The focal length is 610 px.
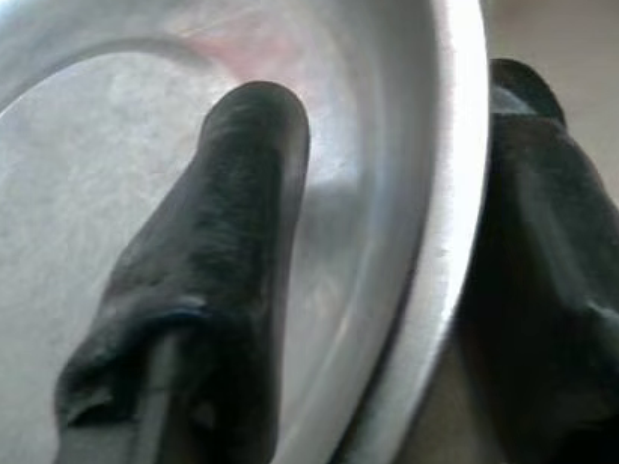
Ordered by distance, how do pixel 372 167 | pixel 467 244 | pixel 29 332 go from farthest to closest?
pixel 29 332, pixel 372 167, pixel 467 244

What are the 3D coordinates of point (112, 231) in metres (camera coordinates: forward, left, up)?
(0.130, 0.041, 0.000)

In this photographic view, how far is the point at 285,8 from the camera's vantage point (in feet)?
0.40

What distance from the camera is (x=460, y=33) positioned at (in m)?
0.07

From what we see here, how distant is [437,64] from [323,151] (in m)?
0.05

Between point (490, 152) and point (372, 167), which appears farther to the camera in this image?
point (372, 167)

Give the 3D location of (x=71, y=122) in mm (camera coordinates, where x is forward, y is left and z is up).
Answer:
(145, 56, 26)

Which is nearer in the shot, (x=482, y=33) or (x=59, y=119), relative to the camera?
(x=482, y=33)

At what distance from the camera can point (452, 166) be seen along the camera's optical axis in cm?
6.3

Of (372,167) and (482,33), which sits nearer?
(482,33)

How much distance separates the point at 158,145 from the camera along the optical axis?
131mm

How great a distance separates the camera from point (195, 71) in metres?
0.13

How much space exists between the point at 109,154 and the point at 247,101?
0.07 meters

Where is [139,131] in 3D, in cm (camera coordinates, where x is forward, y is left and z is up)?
(13.5, 3.7, 2.2)

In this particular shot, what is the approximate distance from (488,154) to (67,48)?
0.13 m

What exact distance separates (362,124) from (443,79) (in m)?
0.04

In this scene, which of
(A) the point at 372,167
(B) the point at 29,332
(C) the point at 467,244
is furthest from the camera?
(B) the point at 29,332

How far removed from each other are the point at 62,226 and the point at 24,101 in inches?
1.61

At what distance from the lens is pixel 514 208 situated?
59 millimetres

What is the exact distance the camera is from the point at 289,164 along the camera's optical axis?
74mm

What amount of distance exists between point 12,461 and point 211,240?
0.08 m

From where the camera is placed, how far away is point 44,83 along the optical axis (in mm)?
155

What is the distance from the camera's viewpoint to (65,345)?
0.400ft
